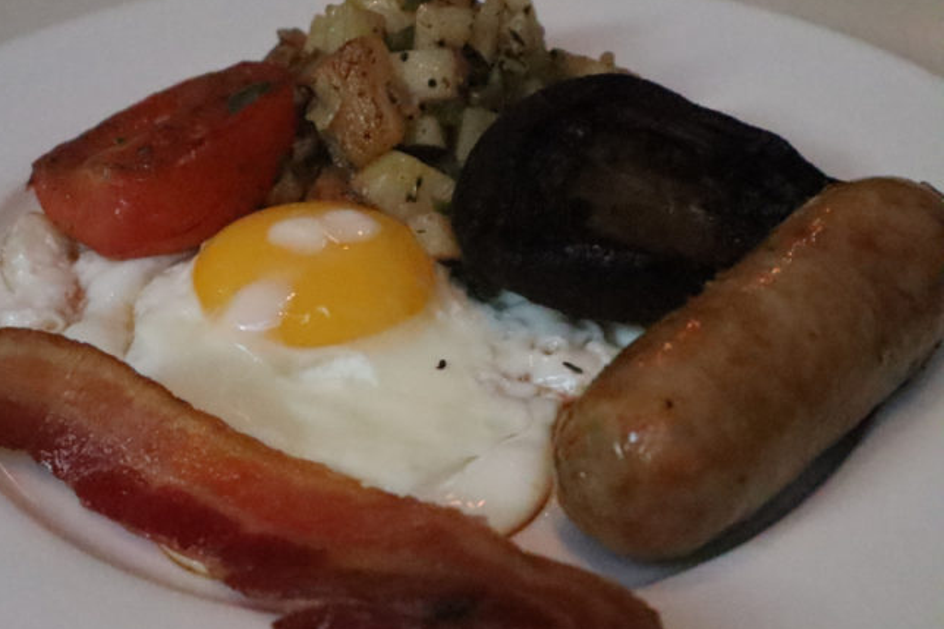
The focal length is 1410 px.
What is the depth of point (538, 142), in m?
0.240
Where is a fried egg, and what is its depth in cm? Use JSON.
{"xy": [351, 352], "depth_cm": 24.5}
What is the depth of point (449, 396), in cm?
23.8
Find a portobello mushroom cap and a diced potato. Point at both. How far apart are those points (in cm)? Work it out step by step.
Portobello mushroom cap: pixel (619, 197), depth ≈ 24.0 cm
Diced potato: pixel (358, 100), depth ≈ 26.2 cm
Difference in the image plane ≈ 4.9 cm
Depth difference = 26.2 - 24.0 = 2.2 cm
Straight-line distance = √(difference in the image plane² + depth difference²) = √(4.9² + 2.2²) = 5.4 cm
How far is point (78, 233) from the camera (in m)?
0.272
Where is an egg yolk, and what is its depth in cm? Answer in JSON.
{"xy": [314, 273], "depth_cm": 24.8}
